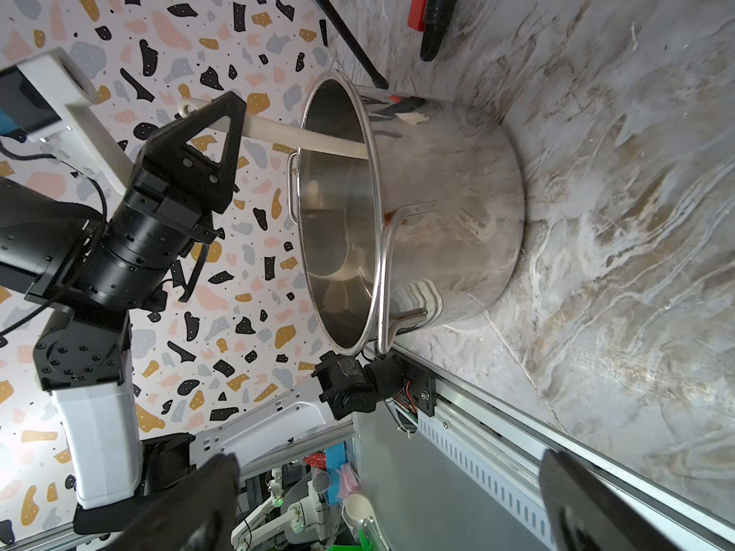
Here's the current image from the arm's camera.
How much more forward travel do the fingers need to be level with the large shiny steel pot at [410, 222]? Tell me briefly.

Close to 17.5 cm.

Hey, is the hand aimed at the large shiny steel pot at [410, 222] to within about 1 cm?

No

